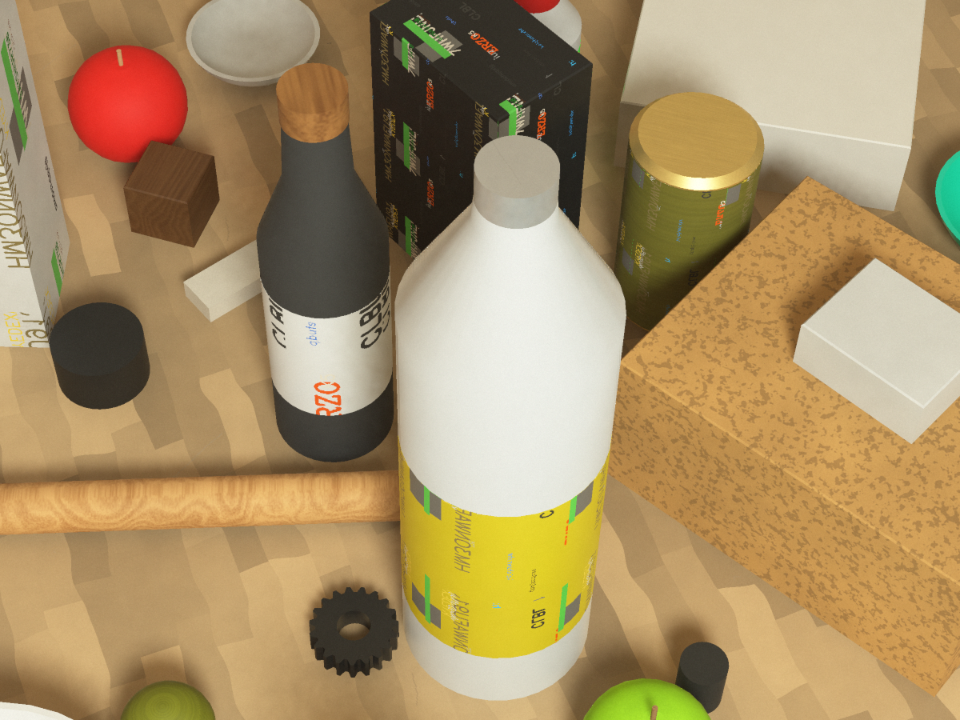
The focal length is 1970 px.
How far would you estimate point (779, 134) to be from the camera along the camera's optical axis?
1064 millimetres

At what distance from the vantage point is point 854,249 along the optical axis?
95.5cm

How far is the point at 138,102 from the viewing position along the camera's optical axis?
1.06m

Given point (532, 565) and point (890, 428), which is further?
point (890, 428)

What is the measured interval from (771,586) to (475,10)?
0.31 m

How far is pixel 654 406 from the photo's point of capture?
3.001ft

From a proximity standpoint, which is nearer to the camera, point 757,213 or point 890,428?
point 890,428

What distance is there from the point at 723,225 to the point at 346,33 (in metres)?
0.31

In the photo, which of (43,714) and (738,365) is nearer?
(43,714)

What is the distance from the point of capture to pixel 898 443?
2.905ft

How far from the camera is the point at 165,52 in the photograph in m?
1.16

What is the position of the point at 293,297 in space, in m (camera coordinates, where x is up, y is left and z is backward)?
(0.028, 0.084, -0.886)

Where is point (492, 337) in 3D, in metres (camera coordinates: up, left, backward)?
(0.008, -0.004, -0.711)

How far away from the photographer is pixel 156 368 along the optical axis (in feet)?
3.34

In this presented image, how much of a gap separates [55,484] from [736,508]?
0.33 metres

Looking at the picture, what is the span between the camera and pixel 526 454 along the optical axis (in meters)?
0.75

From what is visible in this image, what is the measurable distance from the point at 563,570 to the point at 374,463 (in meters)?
0.18
